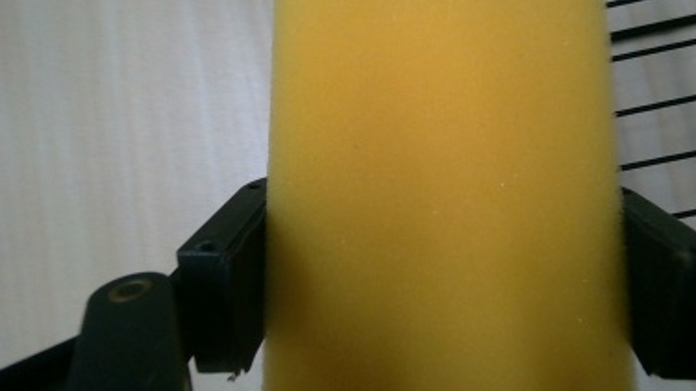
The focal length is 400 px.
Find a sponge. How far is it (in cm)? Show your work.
Position in the image: (443, 178)
Endpoints: (269, 172), (617, 172)
Span in the image = 617 - 269 = 348 px
Real span ~ 6.1 cm
Distance from the camera = focal length * real span / span in the image = 400 * 6.1 / 348 = 7.0 cm
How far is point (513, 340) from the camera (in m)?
0.07
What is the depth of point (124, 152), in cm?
17.8
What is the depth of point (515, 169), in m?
0.07
